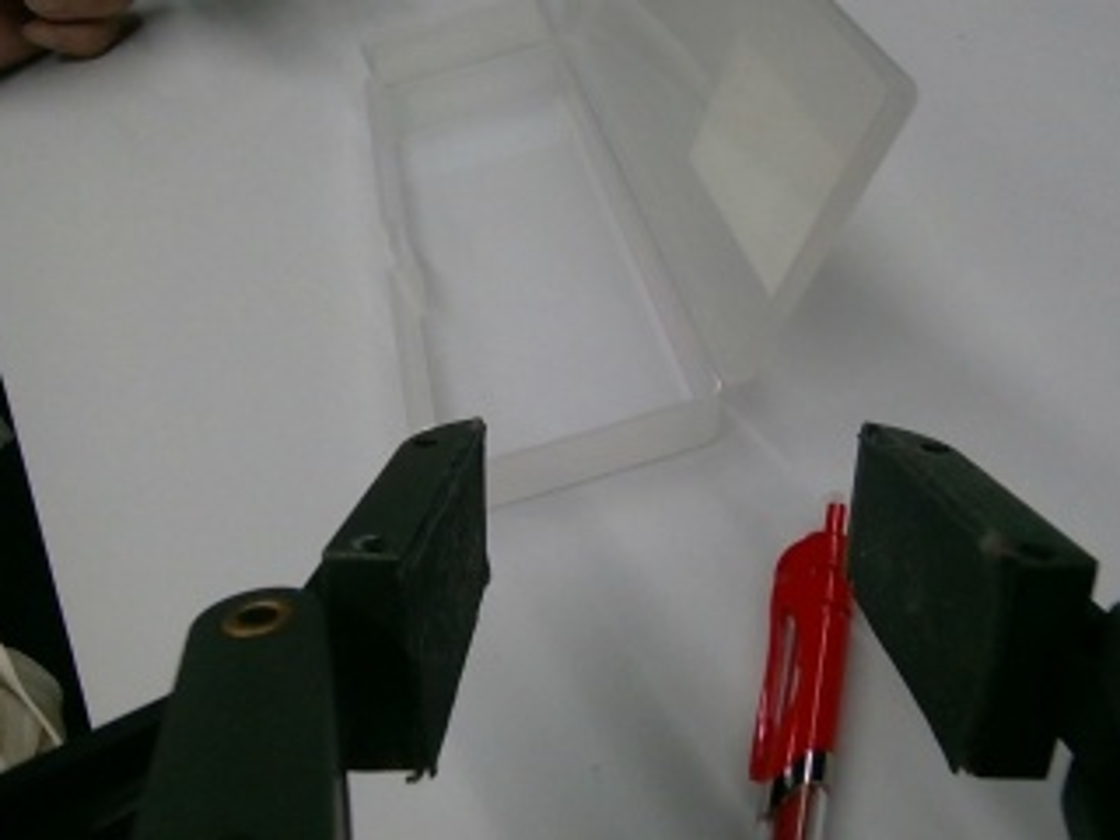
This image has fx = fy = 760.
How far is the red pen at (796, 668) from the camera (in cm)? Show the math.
Actual size ≈ 1.4 cm
Endpoints: (769, 665), (842, 675)
Apparent size = √((842 - 769)² + (675 - 665)²) = 74 px
Distance = focal length · actual size / apparent size = 760 · 1.4 / 74 = 14.4 cm
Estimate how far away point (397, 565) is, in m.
0.071
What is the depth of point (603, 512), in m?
0.180
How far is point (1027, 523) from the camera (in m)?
0.074
